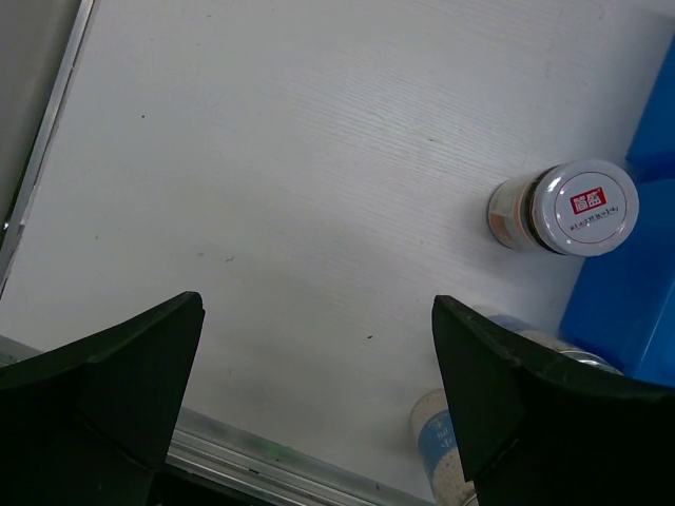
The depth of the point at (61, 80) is 35.9 cm.
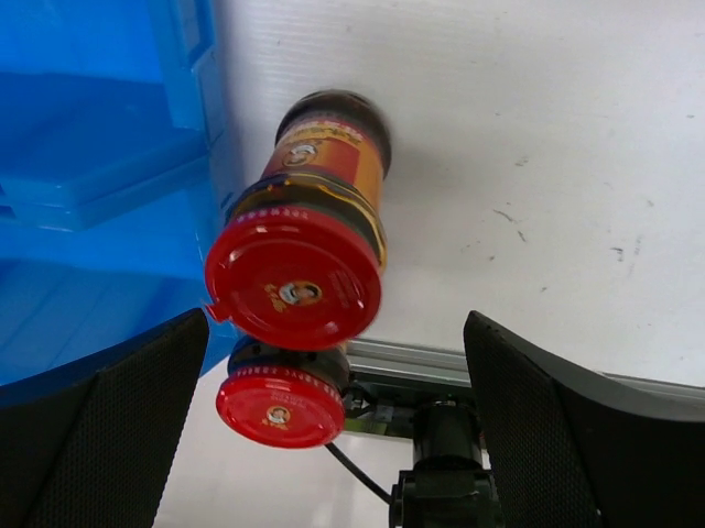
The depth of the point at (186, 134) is 20.2 cm.
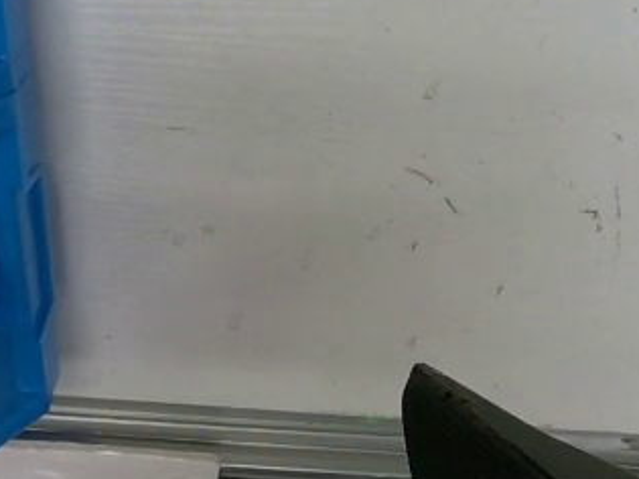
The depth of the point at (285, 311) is 40.9 cm.
